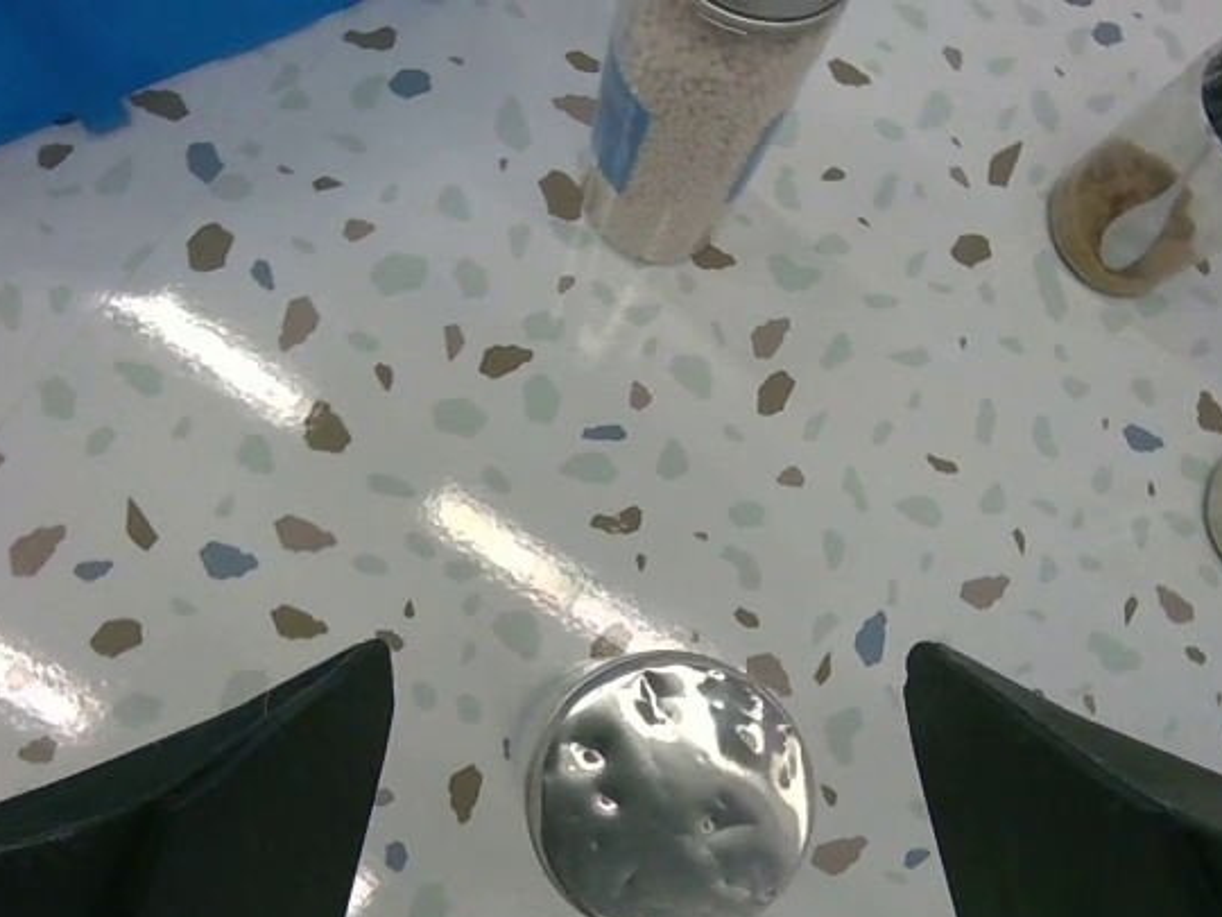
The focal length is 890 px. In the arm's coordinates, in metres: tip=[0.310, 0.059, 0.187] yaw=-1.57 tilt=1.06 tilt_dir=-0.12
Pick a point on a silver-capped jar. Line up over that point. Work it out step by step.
Silver-capped jar: pixel (700, 73)
Spot straight below the gripper: (620, 671)
Offset right in the picture ~ 0.026 m
Offset up in the picture ~ 0.162 m
Picture right, in the arm's axes = (cos(yaw), sin(yaw)) = (cos(-1.57), sin(-1.57)) = (0.001, -1.000)
Picture up, in the arm's axes = (-sin(yaw), cos(yaw)) = (1.000, 0.001)
Move = offset right * picture right + offset up * picture up = 0.026 * (0.001, -1.000) + 0.162 * (1.000, 0.001) = (0.162, -0.026) m
Goal = tip + move = (0.310, 0.059) + (0.162, -0.026) = (0.472, 0.033) m
Length of the move = sqrt(0.162**2 + (-0.026)**2) = 0.164 m
Lined up already (within 0.02 m)? 0.164 >= 0.02, so no
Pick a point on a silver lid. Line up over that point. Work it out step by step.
Silver lid: pixel (670, 782)
Spot straight below the gripper: (620, 671)
Offset right in the picture ~ 0.009 m
Offset up in the picture ~ -0.021 m
Picture right, in the arm's axes = (cos(yaw), sin(yaw)) = (cos(-1.57), sin(-1.57)) = (0.001, -1.000)
Picture up, in the arm's axes = (-sin(yaw), cos(yaw)) = (1.000, 0.001)
Move = offset right * picture right + offset up * picture up = 0.009 * (0.001, -1.000) + (-0.021) * (1.000, 0.001) = (-0.021, -0.009) m
Goal = tip + move = (0.310, 0.059) + (-0.021, -0.009) = (0.289, 0.050) m
Length of the move = sqrt((-0.021)**2 + (-0.009)**2) = 0.023 m
Lined up already (within 0.02 m)? 0.023 >= 0.02, so no
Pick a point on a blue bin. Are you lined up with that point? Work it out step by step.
Blue bin: pixel (1, 66)
Spot straight below the gripper: (620, 671)
Offset right in the picture ~ -0.179 m
Offset up in the picture ~ 0.189 m
Picture right, in the arm's axes = (cos(yaw), sin(yaw)) = (cos(-1.57), sin(-1.57)) = (0.001, -1.000)
Picture up, in the arm's axes = (-sin(yaw), cos(yaw)) = (1.000, 0.001)
Move = offset right * picture right + offset up * picture up = -0.179 * (0.001, -1.000) + 0.189 * (1.000, 0.001) = (0.189, 0.179) m
Goal = tip + move = (0.310, 0.059) + (0.189, 0.179) = (0.499, 0.238) m
Length of the move = sqrt(0.189**2 + 0.179**2) = 0.260 m
Lined up (within 0.02 m)? 0.260 >= 0.02, so no
